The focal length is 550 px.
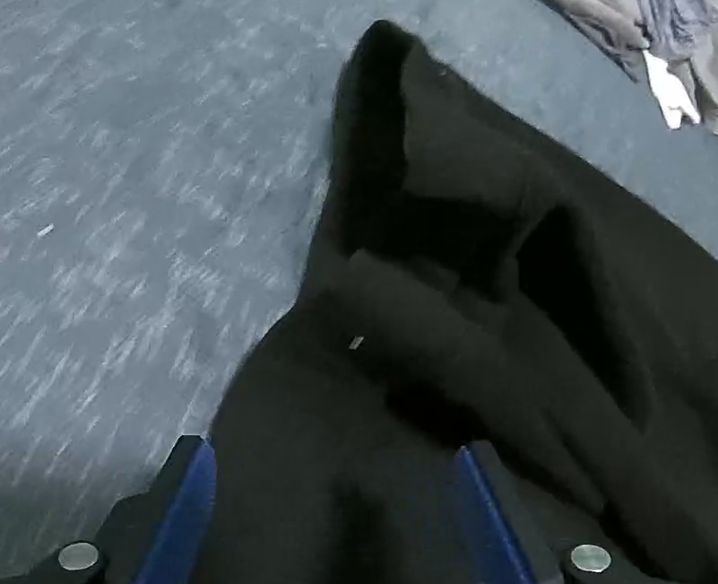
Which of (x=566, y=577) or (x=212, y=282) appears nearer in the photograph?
(x=566, y=577)

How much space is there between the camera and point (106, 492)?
5.76 inches

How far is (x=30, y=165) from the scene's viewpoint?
0.565 feet

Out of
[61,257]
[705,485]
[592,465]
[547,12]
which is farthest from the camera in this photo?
[547,12]

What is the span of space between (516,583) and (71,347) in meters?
0.145

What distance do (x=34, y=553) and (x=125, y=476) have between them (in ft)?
0.125

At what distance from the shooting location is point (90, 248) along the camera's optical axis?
0.174 metres

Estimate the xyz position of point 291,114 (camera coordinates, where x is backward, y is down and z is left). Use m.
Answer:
(-0.251, -0.084, 0.031)

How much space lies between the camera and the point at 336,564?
0.172m

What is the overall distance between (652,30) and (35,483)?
0.806m

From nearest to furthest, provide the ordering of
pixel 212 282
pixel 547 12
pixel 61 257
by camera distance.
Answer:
pixel 61 257 < pixel 212 282 < pixel 547 12

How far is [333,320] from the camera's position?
0.679 feet

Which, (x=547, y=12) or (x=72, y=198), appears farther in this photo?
(x=547, y=12)

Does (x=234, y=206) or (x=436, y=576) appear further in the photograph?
(x=234, y=206)

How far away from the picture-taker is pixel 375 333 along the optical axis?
205mm

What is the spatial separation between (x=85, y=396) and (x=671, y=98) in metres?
0.711

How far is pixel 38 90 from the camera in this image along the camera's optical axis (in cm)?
18.5

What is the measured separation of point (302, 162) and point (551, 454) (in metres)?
0.168

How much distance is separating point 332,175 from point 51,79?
131 millimetres

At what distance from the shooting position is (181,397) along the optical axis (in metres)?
0.172

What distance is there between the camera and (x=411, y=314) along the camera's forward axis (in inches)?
8.16

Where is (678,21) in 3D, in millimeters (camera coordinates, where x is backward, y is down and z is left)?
(-620, -380, -454)

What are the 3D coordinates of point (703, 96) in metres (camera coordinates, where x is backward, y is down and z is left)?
(-0.662, -0.286, -0.507)
